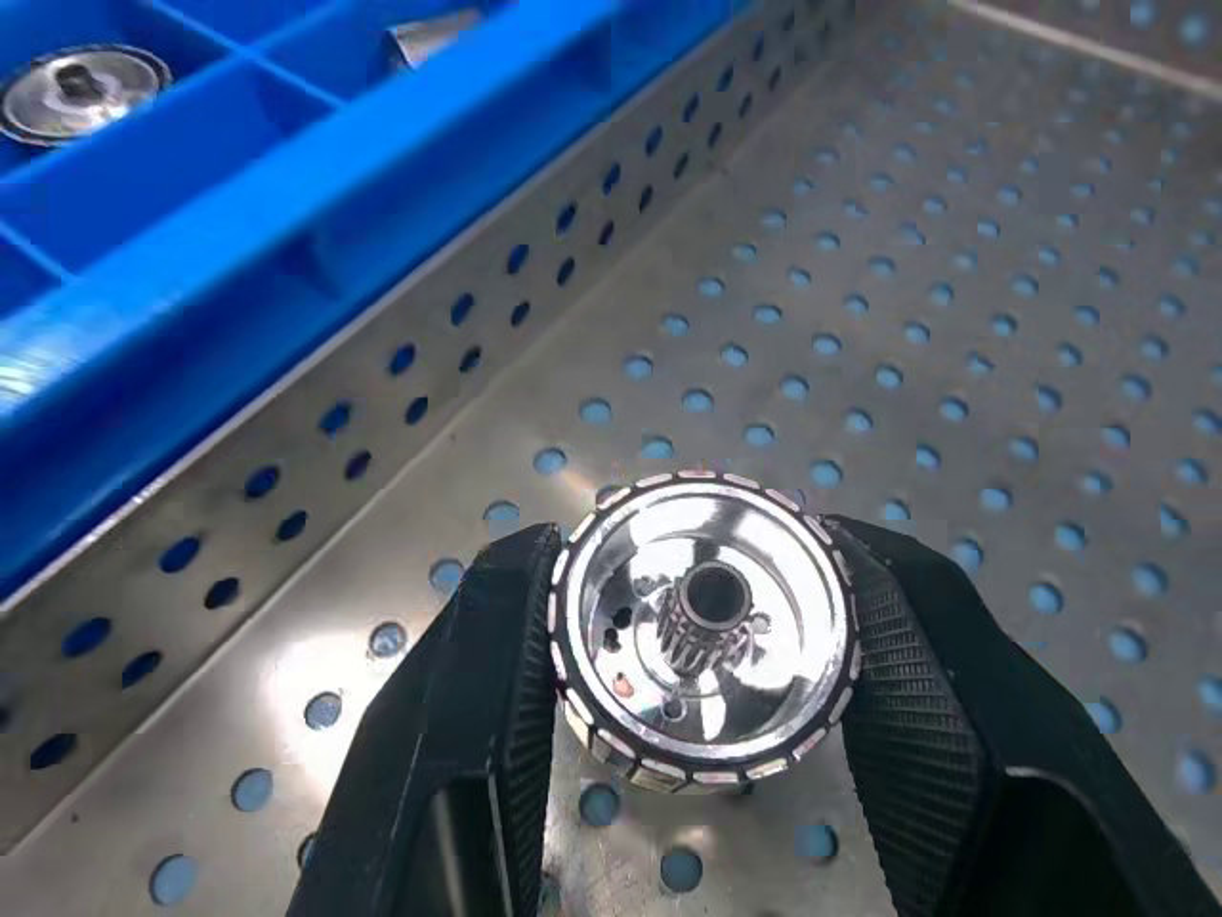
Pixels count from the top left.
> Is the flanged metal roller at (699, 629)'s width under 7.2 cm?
Yes
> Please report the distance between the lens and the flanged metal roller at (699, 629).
8.2 cm
